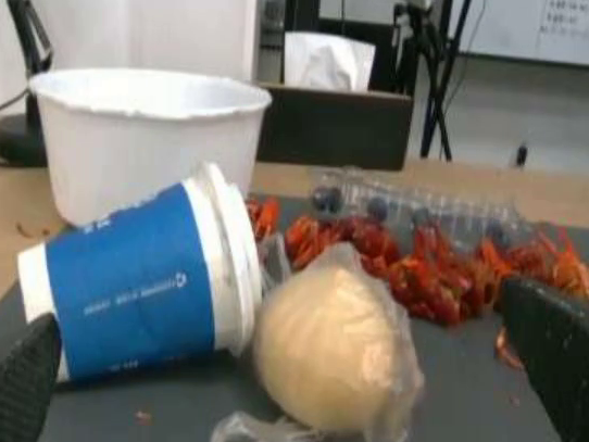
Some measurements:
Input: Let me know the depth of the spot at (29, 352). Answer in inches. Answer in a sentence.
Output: The distance between the lens and the spot at (29, 352) is 3.7 inches.
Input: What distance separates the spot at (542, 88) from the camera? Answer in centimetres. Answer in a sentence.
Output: The spot at (542, 88) is at a depth of 282.0 centimetres.
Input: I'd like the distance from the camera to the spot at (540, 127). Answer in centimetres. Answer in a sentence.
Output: The z-distance from the camera to the spot at (540, 127) is 287.8 centimetres.
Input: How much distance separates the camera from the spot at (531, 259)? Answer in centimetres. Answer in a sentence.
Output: The camera is separated from the spot at (531, 259) by 44.8 centimetres.
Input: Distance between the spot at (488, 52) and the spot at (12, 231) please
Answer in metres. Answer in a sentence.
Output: As the crow flies, the spot at (488, 52) to the spot at (12, 231) is 2.500 metres.
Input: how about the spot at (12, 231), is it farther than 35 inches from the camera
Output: no
